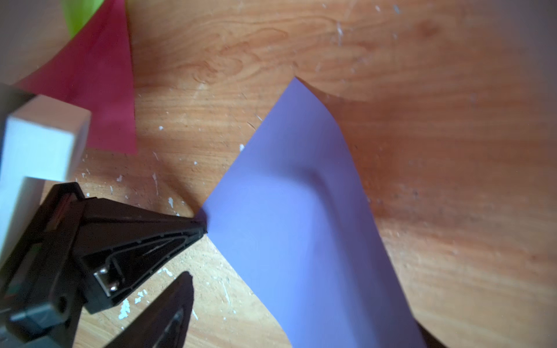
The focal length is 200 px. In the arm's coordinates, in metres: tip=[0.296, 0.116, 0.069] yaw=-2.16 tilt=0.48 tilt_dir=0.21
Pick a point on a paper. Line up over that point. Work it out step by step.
Paper: at (291, 225)
Spot straight below the gripper: (300, 232)
Offset right in the picture ≈ -0.008 m
Offset up in the picture ≈ 0.004 m
Picture right, in the arm's axes = (cos(yaw), sin(yaw)) = (cos(-2.16), sin(-2.16)) = (-0.556, -0.831)
Picture up, in the arm's axes = (-sin(yaw), cos(yaw)) = (0.831, -0.556)
Move = offset right × picture right + offset up × picture up = -0.008 × (-0.556, -0.831) + 0.004 × (0.831, -0.556) = (0.008, 0.004) m
Target = tip + move = (0.296, 0.116) + (0.008, 0.004) = (0.304, 0.120) m
Distance to move = √(0.008² + 0.004²) = 0.009 m
Already lined up (within 0.02 m)? 0.009 < 0.02, so yes
